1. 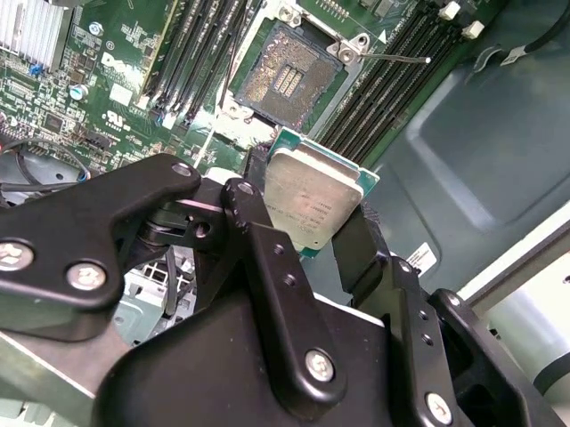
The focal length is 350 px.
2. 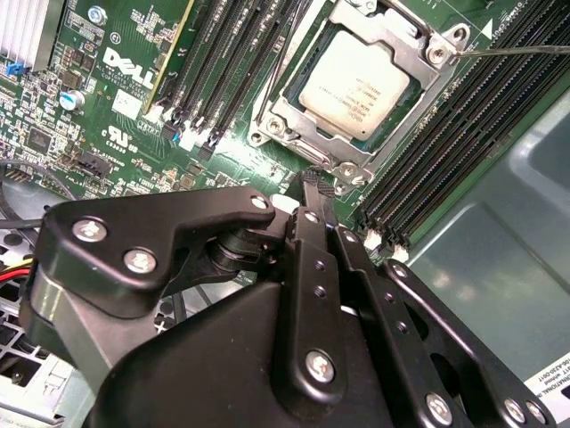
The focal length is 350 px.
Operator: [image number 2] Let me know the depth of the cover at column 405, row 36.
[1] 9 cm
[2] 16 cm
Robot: 2
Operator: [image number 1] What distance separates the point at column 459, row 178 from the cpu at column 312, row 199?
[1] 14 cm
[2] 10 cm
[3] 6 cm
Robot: 2
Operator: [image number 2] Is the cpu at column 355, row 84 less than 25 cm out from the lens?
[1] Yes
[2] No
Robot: 1
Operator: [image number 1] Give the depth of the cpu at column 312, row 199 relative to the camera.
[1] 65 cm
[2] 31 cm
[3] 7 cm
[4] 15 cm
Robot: 4
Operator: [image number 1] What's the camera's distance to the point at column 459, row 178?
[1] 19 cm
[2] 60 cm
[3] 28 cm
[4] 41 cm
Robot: 1
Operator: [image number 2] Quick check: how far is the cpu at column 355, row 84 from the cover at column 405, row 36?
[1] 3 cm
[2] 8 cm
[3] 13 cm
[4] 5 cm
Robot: 1
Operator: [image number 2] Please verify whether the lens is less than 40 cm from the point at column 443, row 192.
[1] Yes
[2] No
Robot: 1
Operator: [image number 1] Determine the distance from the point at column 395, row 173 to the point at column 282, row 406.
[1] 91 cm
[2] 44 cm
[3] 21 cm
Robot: 3
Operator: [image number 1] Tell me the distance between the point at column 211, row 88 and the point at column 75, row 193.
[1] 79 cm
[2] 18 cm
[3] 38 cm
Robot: 2
